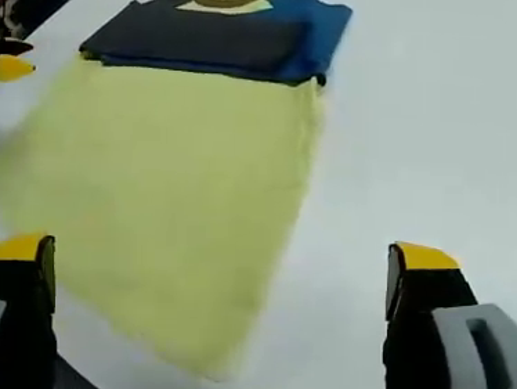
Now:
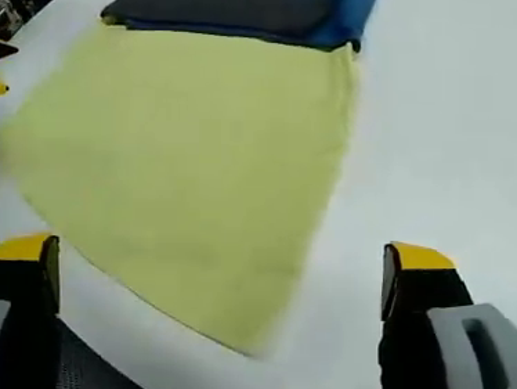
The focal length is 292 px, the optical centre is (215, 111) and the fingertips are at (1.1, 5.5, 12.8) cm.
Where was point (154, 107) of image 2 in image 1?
[126, 146]
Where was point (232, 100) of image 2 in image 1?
[199, 139]
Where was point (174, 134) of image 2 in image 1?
[145, 173]
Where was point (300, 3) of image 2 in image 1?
[269, 35]
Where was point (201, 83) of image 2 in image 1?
[170, 122]
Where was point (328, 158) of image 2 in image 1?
[289, 195]
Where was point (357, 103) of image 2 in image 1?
[319, 139]
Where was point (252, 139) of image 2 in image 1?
[216, 178]
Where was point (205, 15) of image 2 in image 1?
[176, 51]
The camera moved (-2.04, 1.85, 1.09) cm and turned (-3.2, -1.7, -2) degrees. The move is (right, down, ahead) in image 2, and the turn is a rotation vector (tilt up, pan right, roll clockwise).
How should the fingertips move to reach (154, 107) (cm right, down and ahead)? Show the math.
In image 1: (126, 146)
Lens distortion: too large to triangulate
Depth: about 25.2 cm
Right of the camera = (x - centre x) * depth / focal length = (154 - 215) * 25.2 / 292 = -5.3 cm
Down from the camera = (y - centre y) * depth / focal length = (107 - 111) * 25.2 / 292 = -0.3 cm
From the fingertips = (right, down, depth) - fingertips = (-5.3, -0.3, 25.2) - (1.1, 5.5, 12.8) = (-6.4, -5.8, 12.4) cm
Would closing now pinch that exact spot? no
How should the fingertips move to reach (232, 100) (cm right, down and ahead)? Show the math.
In image 1: (199, 139)
Lens distortion: small
Without the rotation = (199, 139) rotated by (3.2, 1.7, 2) degrees = (207, 122)
Disparity in x = 207 - 232 = -25 px
Pixels from centre = 207 - 215 = -8 px
Depth = (focal length * move right - pixels from centre * move ahead) / disparity = (292 * (-2.04) - (-8) * 1.09) / (-25) = (-595.68 - (-8.72)) / (-25) = -586.96 / (-25) = 23.5 cm
Right of the camera = (x - centre x) * depth / focal length = (232 - 215) * 23.5 / 292 = 1.4 cm
Down from the camera = (y - centre y) * depth / focal length = (100 - 111) * 23.5 / 292 = -0.9 cm
From the fingertips = (right, down, depth) - fingertips = (1.4, -0.9, 23.5) - (1.1, 5.5, 12.8) = (0.3, -6.4, 10.7) cm
Would closing now pinch that exact spot? no
